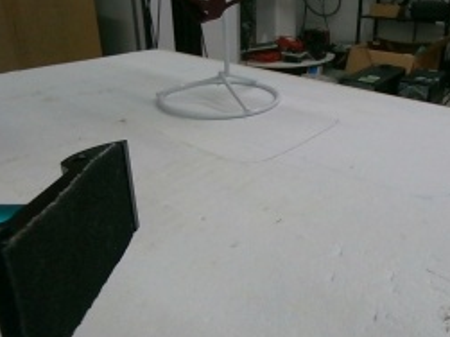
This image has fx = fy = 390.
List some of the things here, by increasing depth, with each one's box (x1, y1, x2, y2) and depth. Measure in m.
1. large cardboard box: [346, 45, 416, 73]; 2.691 m
2. small red object: [246, 50, 281, 63]; 3.034 m
3. small red object: [276, 36, 305, 52]; 3.092 m

